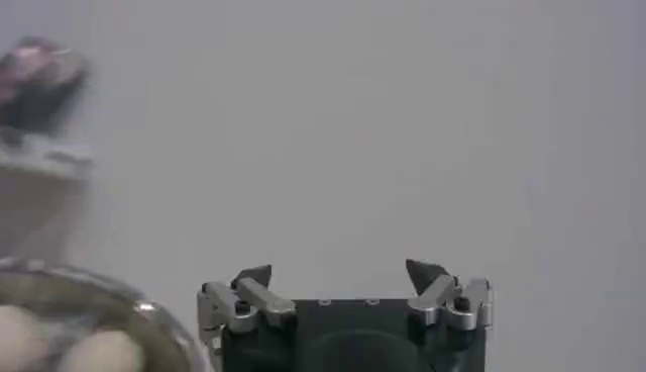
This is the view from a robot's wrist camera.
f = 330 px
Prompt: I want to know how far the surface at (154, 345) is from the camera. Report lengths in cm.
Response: Looks like 38 centimetres.

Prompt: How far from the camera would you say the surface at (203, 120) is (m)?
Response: Looks like 0.72 metres.

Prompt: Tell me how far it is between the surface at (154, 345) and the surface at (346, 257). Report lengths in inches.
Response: The distance is about 11 inches.

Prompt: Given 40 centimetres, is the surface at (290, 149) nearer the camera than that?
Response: nope

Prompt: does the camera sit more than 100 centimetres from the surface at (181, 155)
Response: nope

